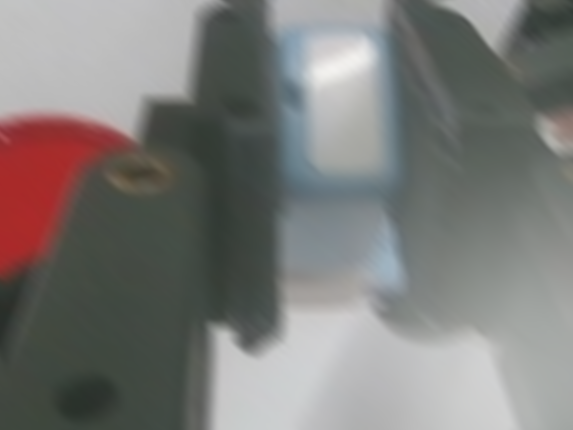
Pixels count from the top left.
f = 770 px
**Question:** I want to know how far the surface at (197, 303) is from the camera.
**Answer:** 0.064 m

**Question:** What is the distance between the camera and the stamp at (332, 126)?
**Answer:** 0.101 m

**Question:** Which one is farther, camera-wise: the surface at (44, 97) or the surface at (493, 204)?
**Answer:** the surface at (44, 97)

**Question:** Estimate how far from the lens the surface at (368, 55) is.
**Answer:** 0.105 m

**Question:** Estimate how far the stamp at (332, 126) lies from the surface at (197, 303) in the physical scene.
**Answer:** 0.044 m

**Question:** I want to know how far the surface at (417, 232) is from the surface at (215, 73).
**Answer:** 0.032 m

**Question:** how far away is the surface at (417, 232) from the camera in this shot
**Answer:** 0.095 m

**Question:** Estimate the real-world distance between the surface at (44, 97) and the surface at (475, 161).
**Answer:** 0.196 m

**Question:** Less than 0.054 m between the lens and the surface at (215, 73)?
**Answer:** no

